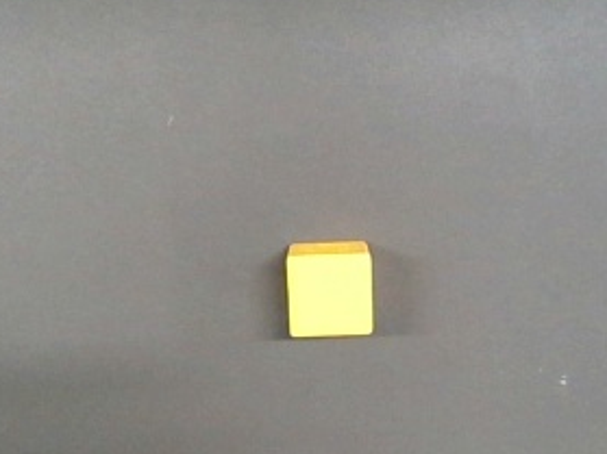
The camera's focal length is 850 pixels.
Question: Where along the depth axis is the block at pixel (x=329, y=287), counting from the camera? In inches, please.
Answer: 19.7

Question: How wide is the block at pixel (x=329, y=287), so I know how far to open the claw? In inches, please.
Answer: 2.1

